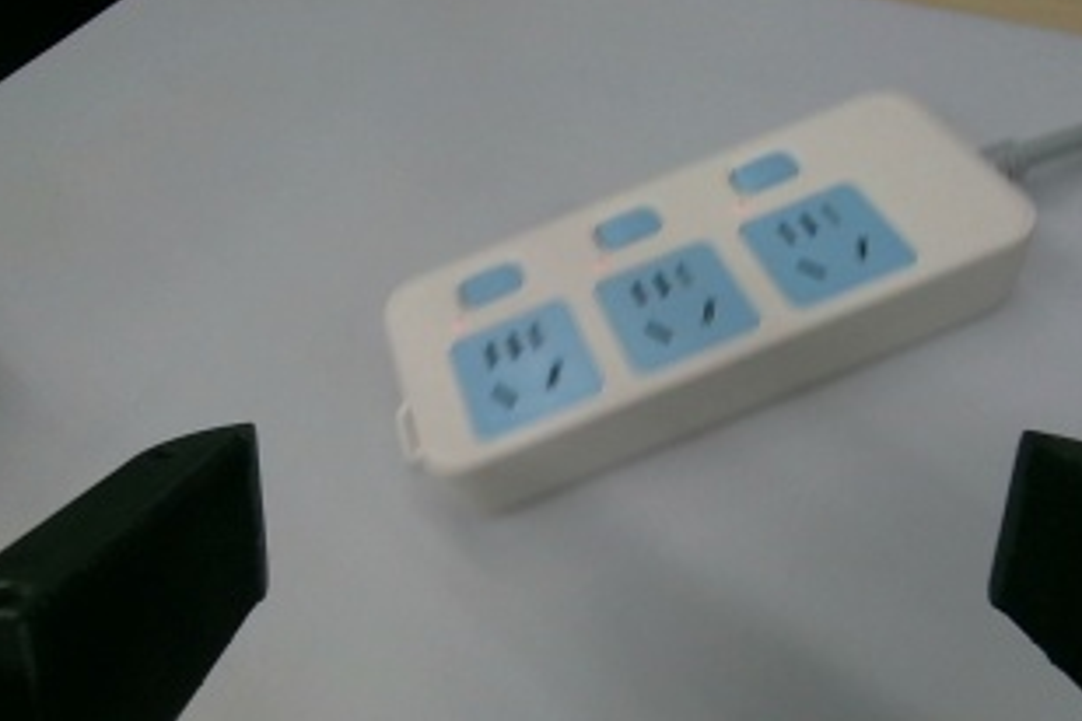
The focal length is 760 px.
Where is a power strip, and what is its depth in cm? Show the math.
Location: (702, 323)
Opposite edges: (399, 419), (998, 173)
Size in pixels = sqrt((998 - 399)^2 + (419 - 173)^2) = 648 px
Real size: about 16.9 cm
Distance from the camera = focal length * real size / size in pixels = 760 * 16.9 / 648 = 19.8 cm
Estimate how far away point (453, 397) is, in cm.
19.7
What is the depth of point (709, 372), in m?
0.19
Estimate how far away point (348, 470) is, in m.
0.23
